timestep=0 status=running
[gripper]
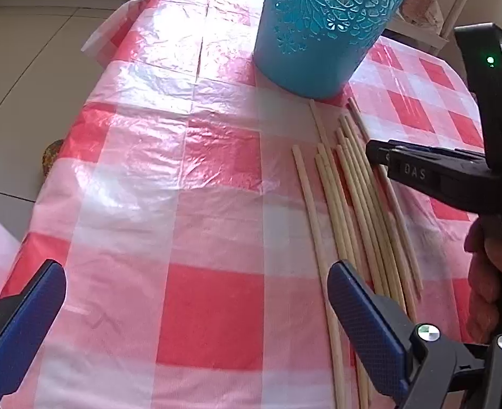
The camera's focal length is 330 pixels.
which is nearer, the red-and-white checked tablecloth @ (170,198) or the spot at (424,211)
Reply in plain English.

Looks like the red-and-white checked tablecloth @ (170,198).

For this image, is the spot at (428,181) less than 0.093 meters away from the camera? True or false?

false

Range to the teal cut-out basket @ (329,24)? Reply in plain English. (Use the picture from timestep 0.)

About 0.218 meters from the camera.

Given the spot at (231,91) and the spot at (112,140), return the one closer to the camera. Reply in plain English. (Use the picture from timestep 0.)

The spot at (112,140), it seems.

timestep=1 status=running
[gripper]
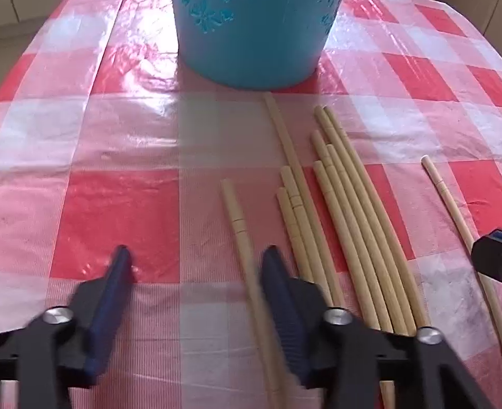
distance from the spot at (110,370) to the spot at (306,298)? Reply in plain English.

0.075 meters or so.

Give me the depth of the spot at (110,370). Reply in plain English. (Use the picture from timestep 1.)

0.101 meters from the camera.

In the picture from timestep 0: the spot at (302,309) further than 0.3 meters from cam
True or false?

false

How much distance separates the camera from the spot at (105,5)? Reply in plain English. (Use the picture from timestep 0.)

The camera is 0.956 meters from the spot at (105,5).

